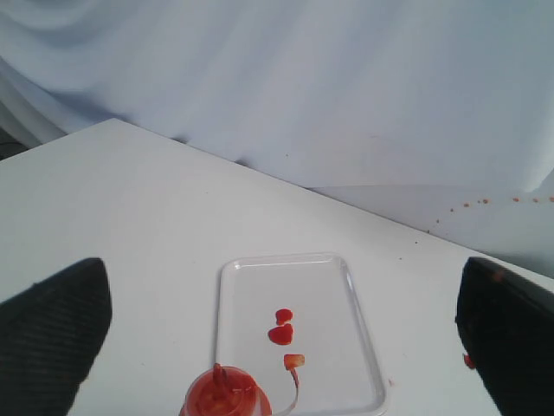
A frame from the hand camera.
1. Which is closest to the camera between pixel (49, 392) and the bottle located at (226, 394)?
pixel (49, 392)
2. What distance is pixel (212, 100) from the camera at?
88.9 cm
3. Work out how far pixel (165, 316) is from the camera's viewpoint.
58.4 cm
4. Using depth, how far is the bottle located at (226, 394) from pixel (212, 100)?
68.3 cm
